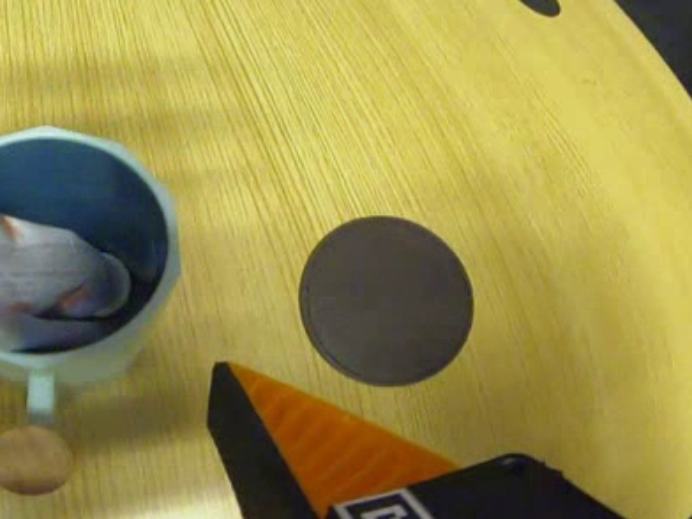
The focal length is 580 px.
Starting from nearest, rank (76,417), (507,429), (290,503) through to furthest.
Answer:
(290,503) < (76,417) < (507,429)

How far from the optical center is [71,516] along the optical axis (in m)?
0.198

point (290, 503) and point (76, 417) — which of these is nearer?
point (290, 503)

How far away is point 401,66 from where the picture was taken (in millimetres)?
364

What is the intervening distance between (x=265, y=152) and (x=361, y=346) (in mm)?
125

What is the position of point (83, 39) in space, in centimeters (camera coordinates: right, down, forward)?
(-15.0, -14.8, 28.3)

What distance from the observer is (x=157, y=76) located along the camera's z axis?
0.949 feet

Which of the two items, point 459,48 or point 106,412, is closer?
point 106,412

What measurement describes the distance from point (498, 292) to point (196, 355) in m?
0.170

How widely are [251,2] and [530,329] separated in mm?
295

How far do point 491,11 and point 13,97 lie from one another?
38.9cm

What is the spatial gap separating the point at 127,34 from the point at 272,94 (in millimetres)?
100

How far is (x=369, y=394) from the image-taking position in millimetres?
268

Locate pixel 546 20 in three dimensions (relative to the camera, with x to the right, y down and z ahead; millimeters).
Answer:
(208, -219, 465)

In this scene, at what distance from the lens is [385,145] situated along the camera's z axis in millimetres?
327

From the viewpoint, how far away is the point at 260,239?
0.274 meters

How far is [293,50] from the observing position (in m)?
0.335

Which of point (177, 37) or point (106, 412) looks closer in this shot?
point (106, 412)

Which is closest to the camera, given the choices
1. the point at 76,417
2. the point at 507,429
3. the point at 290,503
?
the point at 290,503

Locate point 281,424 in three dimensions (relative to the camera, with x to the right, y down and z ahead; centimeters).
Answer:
(-1.1, 4.3, 12.6)

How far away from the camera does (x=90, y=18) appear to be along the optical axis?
0.954 ft

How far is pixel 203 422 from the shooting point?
233 millimetres

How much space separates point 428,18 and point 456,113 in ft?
0.340
